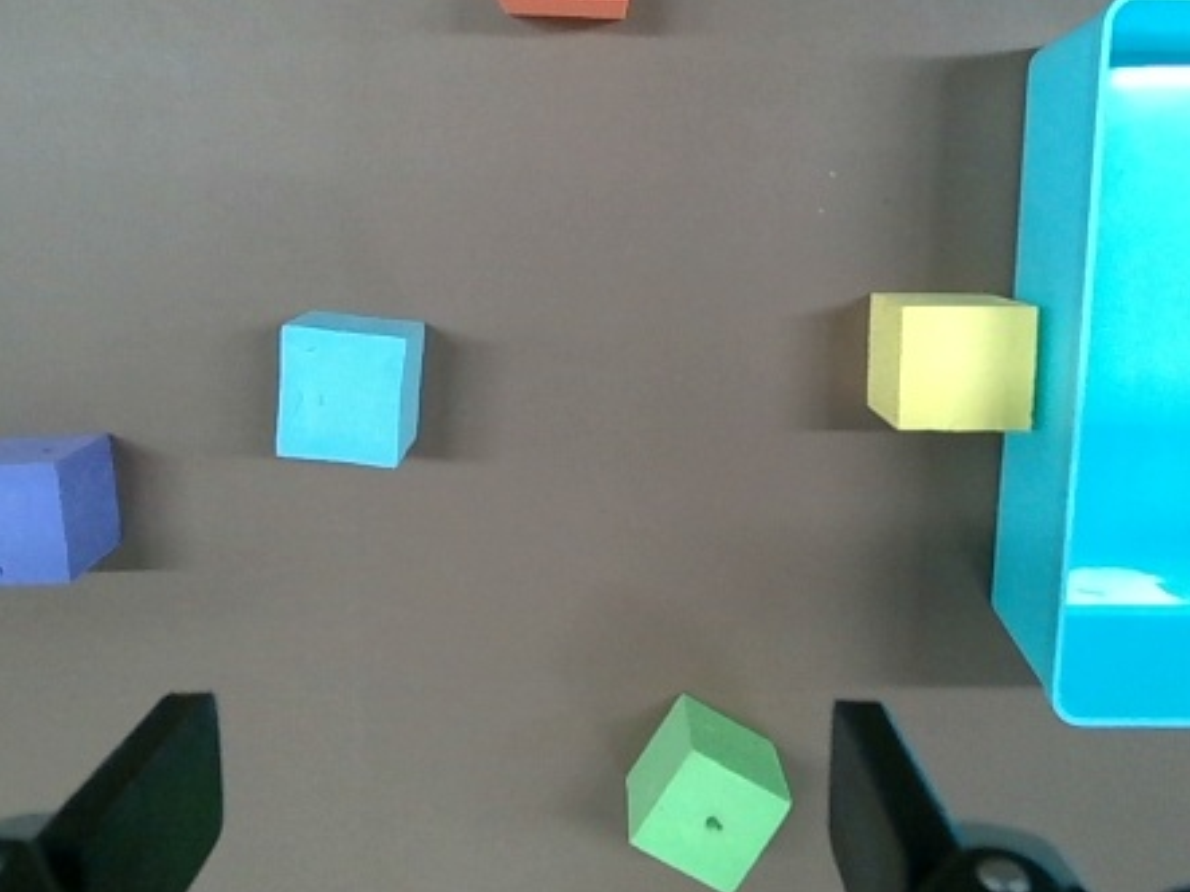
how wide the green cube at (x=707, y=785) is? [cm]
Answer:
7.9 cm
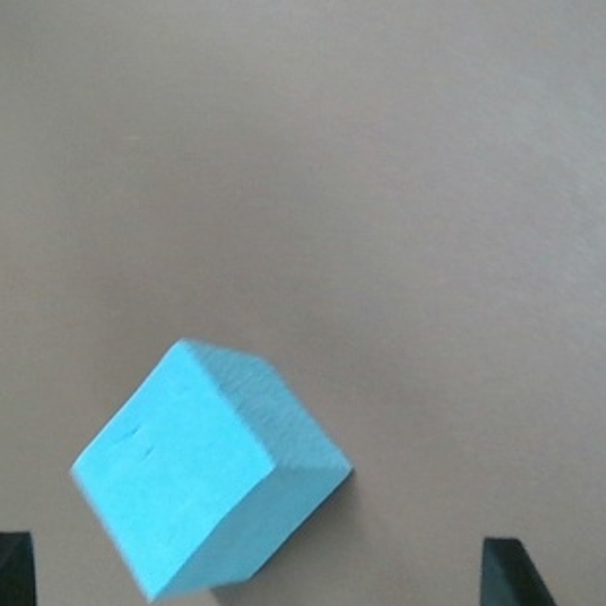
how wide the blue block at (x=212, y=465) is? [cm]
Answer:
8.4 cm
